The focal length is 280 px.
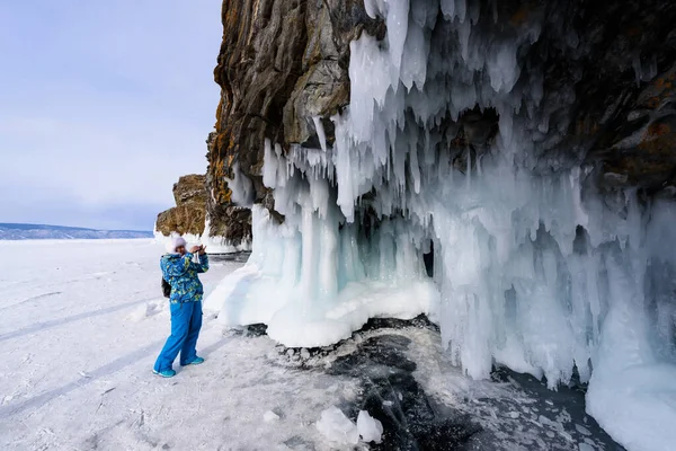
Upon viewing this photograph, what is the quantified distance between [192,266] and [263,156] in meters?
3.77

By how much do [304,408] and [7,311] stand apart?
9.82 meters

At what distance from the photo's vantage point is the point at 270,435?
3254 mm

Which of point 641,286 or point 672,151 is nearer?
point 672,151

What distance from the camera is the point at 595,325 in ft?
14.3

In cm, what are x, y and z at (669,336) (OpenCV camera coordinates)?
(478, 160, 405)

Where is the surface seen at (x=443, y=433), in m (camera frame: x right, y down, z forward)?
(1.23, 2.43, 3.29)

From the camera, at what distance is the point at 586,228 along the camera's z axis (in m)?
4.20

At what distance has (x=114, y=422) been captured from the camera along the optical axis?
349cm

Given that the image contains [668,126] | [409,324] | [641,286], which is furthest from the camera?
[409,324]

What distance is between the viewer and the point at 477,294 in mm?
5082

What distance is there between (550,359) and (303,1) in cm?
739

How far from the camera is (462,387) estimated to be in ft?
13.9

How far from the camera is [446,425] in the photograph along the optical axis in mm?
3424

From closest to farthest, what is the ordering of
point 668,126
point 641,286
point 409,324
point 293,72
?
point 668,126 → point 641,286 → point 293,72 → point 409,324

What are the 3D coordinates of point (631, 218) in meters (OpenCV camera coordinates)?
(4.14, -0.10, 3.97)

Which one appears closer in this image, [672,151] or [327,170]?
[672,151]

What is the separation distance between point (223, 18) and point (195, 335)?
331 inches

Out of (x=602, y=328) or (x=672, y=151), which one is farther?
(x=602, y=328)

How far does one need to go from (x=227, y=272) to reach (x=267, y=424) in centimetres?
1371

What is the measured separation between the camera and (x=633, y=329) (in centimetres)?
402

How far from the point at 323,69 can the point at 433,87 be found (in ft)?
6.07

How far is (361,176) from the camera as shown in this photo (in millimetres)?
5430
